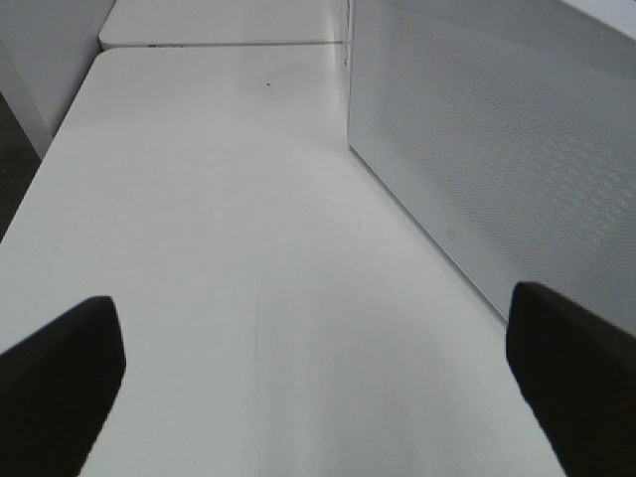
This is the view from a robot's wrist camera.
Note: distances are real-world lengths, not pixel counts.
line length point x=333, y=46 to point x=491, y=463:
554 millimeters
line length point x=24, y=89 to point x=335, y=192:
348 millimeters
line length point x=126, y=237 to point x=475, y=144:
327 millimeters
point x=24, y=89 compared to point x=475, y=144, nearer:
Point x=475, y=144
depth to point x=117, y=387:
119 millimeters
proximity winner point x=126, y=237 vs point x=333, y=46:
Point x=126, y=237
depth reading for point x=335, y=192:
508 millimeters
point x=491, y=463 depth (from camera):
338 millimeters
